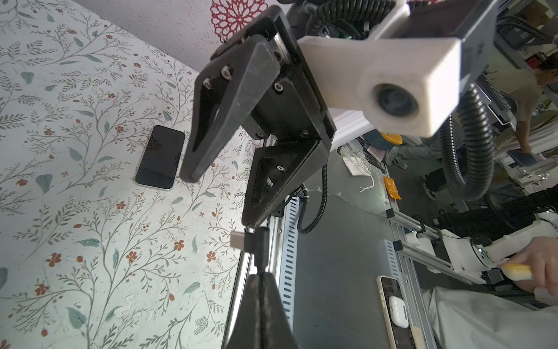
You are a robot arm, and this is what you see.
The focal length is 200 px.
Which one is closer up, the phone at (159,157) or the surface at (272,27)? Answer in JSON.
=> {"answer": "surface at (272,27)"}
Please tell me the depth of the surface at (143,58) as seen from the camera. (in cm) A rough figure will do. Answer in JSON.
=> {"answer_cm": 53}
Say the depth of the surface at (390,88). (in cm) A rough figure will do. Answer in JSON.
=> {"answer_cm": 9}
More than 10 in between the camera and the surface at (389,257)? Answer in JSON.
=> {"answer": true}
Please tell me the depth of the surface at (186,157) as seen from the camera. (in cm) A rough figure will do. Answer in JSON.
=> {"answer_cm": 11}
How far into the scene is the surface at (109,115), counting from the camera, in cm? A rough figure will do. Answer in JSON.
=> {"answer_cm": 41}
